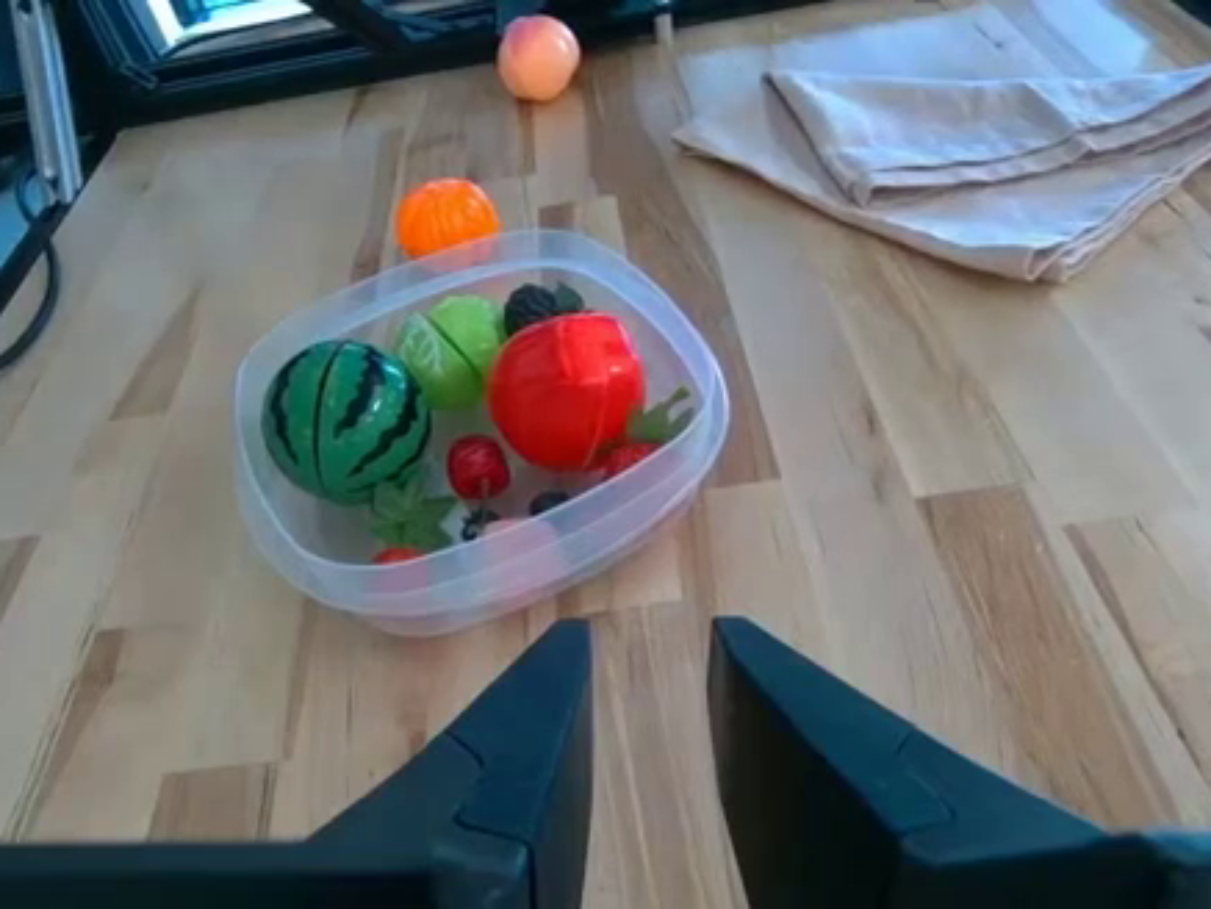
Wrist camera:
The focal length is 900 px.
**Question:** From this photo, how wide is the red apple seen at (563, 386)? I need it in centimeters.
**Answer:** ~5.6 centimeters

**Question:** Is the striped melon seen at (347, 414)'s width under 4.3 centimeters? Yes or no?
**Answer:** No

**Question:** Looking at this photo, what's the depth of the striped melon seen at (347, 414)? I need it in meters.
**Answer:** ~0.303 meters

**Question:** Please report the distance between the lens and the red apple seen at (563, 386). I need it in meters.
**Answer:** ~0.304 meters

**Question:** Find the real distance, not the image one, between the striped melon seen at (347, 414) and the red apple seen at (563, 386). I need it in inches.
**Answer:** ~2.9 inches

